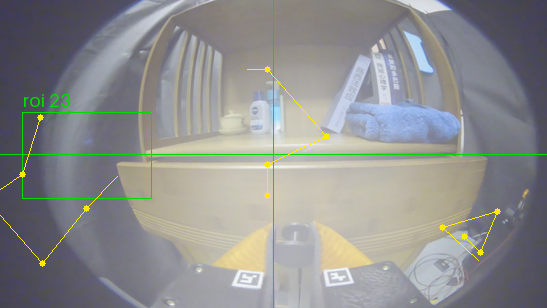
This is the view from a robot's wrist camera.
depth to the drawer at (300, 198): 133 millimetres
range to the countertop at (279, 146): 191 millimetres
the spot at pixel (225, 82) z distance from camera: 534 millimetres
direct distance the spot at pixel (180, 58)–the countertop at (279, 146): 360 millimetres
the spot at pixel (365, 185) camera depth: 122 millimetres
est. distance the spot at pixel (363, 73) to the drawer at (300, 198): 380 millimetres
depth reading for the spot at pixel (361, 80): 329 millimetres
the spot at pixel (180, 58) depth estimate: 292 millimetres
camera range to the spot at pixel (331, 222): 133 millimetres
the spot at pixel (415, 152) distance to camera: 167 millimetres
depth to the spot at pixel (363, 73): 325 millimetres
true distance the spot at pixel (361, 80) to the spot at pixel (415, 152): 260 millimetres
